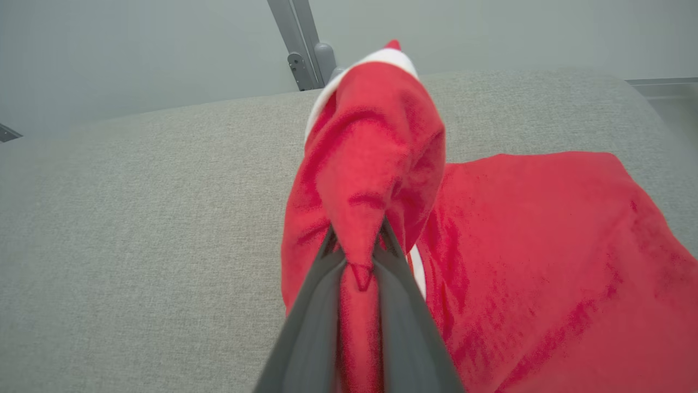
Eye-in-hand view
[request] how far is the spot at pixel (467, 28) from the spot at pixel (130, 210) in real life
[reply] My estimate is 0.646m.
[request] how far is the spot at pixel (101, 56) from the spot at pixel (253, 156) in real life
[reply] My estimate is 0.603m.
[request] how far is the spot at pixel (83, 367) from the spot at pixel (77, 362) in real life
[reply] My estimate is 0.010m.
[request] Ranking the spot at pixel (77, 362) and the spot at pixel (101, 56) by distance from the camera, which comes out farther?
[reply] The spot at pixel (101, 56) sits farther back.
